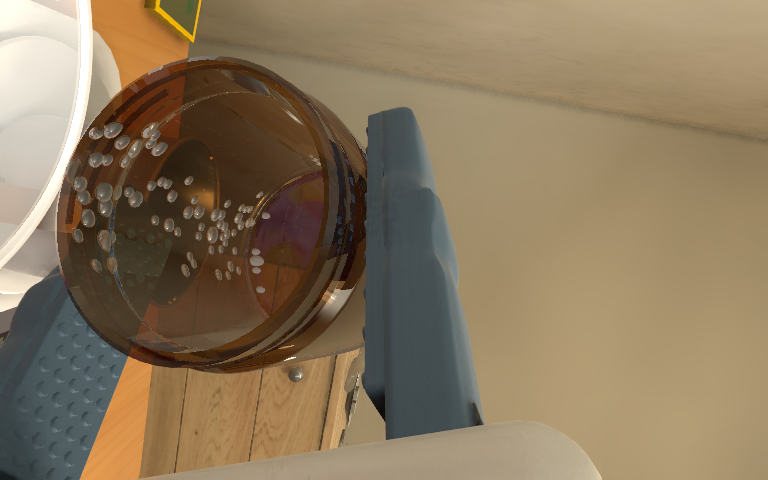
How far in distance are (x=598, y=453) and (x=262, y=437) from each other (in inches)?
41.57

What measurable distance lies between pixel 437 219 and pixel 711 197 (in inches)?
65.75

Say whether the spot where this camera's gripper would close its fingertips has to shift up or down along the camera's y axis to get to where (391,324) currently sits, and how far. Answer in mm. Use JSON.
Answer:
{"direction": "down", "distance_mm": 36}

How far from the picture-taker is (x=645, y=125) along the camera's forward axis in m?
1.468

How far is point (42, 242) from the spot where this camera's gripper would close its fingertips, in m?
0.178

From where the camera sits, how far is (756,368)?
61.05 inches

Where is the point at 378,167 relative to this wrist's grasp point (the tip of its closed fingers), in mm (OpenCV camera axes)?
(0, 8, -25)

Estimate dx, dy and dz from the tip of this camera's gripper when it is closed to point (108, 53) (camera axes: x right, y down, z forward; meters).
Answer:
(-0.167, -0.091, 0.184)

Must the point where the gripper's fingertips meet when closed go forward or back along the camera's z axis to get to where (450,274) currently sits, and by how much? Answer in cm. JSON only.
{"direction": "back", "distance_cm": 4.5}

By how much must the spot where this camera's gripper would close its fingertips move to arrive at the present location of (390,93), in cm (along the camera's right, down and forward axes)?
(2.0, -40.0, 137.5)

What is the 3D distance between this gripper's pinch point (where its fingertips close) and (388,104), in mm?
1429

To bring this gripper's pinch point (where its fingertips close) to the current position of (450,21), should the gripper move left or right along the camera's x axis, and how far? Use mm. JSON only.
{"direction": "right", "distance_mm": 108}

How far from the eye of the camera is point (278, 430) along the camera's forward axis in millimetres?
1220

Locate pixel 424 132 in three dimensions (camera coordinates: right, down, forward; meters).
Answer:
(0.118, -0.312, 1.519)

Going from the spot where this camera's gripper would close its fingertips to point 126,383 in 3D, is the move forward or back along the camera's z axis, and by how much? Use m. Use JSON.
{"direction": "forward", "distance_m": 0.341}

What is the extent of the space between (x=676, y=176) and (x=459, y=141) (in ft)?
2.036

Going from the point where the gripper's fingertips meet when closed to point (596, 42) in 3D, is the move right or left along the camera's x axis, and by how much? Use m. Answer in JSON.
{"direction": "right", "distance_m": 0.326}

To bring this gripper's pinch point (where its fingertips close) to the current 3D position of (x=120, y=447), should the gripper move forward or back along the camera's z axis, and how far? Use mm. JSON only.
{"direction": "forward", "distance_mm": 353}

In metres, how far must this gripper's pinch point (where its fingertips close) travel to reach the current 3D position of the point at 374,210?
0.038

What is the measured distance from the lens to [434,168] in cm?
153.3
